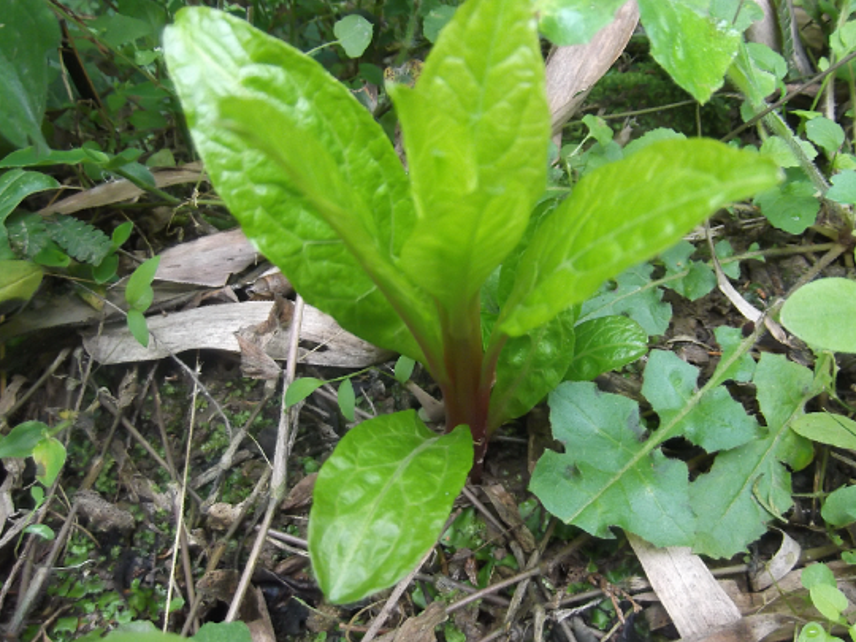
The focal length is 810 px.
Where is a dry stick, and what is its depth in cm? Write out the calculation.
Position in the image: (279, 463)
Edges: (235, 619), (301, 298)
Span in the image = √((301 − 235)² + (619 − 298)²) = 328 px
Actual span ≈ 13.0 cm
Distance = focal length × actual span / span in the image = 810 × 13.0 / 328 = 32.1 cm
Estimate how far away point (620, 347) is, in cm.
30.3
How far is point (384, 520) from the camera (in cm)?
24.4
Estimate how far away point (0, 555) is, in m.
0.32
